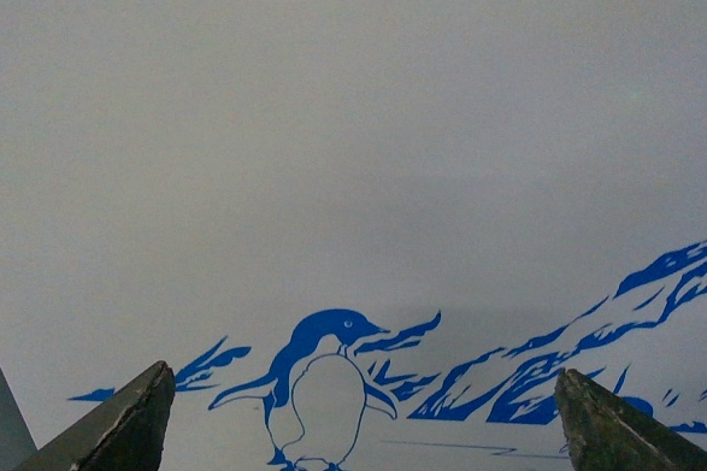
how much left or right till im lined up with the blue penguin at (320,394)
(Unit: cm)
Left by 0.9 cm.
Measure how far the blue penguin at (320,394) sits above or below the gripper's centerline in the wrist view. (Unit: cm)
Down by 11.7 cm.
